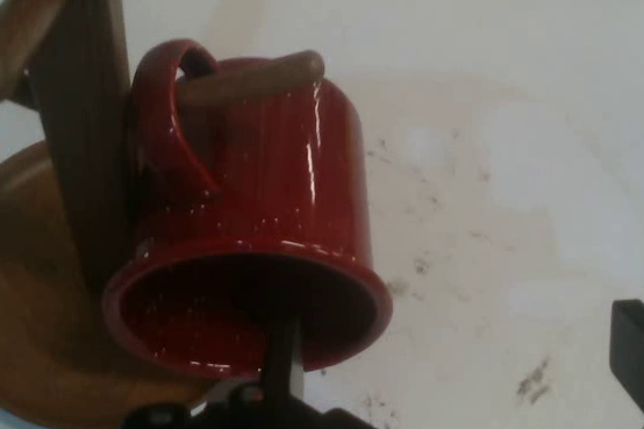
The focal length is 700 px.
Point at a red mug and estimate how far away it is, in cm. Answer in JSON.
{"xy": [251, 224], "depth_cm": 22.1}
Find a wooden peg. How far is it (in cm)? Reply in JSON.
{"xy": [285, 73], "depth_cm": 20.1}
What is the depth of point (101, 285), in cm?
31.1
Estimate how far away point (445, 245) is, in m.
0.372
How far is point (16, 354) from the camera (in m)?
0.297
